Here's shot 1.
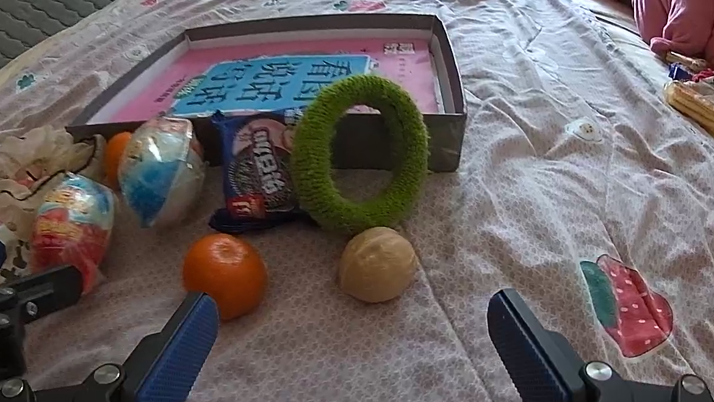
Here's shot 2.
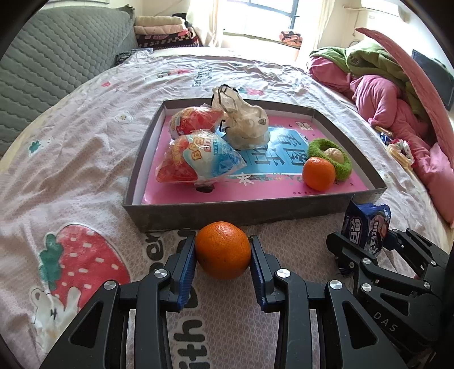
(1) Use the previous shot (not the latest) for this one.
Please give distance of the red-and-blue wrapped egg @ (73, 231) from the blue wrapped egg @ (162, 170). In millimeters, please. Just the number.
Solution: 61
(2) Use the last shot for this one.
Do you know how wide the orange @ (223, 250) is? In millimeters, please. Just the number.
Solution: 33
